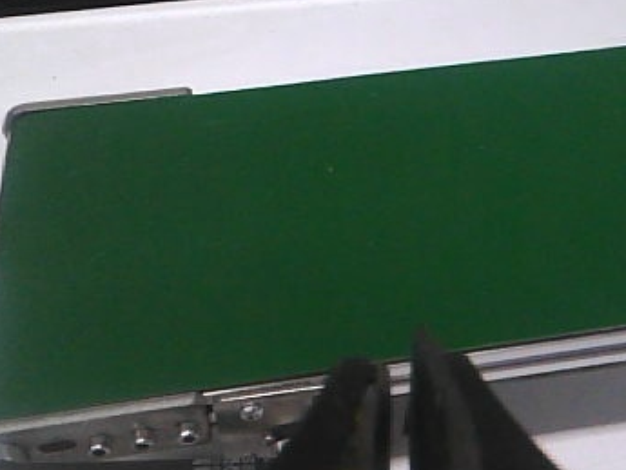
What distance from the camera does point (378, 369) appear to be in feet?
0.37

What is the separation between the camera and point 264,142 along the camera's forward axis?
0.38 m

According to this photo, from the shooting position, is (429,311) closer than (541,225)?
Yes

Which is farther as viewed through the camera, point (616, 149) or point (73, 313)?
point (616, 149)

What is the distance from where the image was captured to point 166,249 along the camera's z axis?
0.35 meters

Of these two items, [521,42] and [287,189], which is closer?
[287,189]

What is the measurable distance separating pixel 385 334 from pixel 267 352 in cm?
4.2

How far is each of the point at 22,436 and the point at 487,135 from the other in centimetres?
21.1

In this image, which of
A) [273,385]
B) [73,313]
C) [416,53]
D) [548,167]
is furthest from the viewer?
[416,53]

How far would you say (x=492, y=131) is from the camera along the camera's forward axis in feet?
1.23

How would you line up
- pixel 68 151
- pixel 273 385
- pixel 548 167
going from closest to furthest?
pixel 273 385, pixel 548 167, pixel 68 151

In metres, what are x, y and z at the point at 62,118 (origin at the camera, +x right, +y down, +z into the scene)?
(-0.107, -0.050, 0.395)

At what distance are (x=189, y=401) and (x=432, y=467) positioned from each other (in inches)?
7.99

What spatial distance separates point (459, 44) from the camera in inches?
20.36

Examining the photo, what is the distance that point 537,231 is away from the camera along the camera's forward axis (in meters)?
0.34

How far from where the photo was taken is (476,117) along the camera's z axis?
0.38m

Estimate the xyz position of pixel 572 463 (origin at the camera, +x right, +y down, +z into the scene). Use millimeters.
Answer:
(103, 91, 350)

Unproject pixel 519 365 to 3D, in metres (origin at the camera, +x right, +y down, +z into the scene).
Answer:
(0.074, 0.047, 0.314)

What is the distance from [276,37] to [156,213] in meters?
0.21

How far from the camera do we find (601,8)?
1.741 feet

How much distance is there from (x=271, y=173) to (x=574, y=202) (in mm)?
123

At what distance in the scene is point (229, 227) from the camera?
0.35 m

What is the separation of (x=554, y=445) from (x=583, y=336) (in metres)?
0.07
